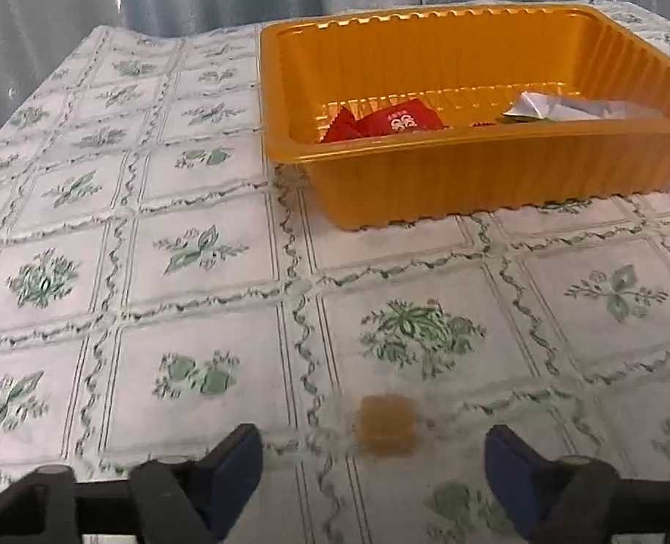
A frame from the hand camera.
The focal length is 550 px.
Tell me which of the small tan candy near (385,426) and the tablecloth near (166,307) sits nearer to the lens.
The small tan candy.
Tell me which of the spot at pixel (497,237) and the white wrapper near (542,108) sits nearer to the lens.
The spot at pixel (497,237).
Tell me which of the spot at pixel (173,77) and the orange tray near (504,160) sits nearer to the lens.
The orange tray near (504,160).
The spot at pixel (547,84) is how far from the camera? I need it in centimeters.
41.3cm.
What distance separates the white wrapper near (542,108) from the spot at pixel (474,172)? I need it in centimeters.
12.4cm.
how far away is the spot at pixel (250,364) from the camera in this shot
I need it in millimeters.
235mm.
